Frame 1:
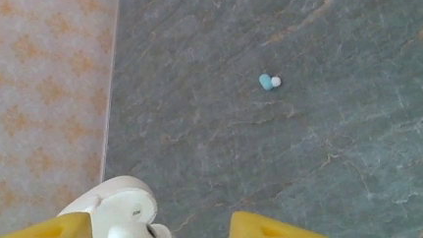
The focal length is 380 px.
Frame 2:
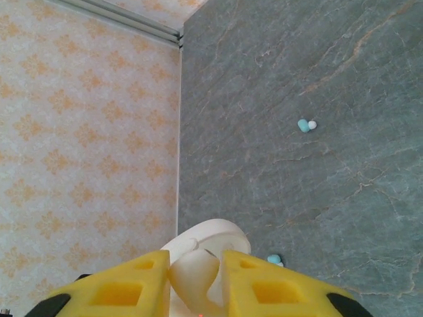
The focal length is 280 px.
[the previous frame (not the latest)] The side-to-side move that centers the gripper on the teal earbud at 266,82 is 5 inches right.
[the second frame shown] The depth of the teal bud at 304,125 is 16 inches.
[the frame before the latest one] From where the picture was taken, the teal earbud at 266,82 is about 19 inches away.
